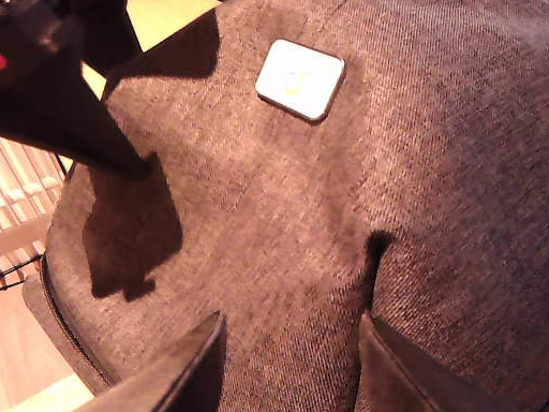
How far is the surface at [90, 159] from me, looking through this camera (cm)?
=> 23.0
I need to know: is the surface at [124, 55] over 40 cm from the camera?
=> no
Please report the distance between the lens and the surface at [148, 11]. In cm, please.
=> 67.3
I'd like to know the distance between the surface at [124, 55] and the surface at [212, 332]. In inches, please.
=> 9.5
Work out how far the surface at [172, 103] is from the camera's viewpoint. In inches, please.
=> 9.8
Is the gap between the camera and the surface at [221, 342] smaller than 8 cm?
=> no
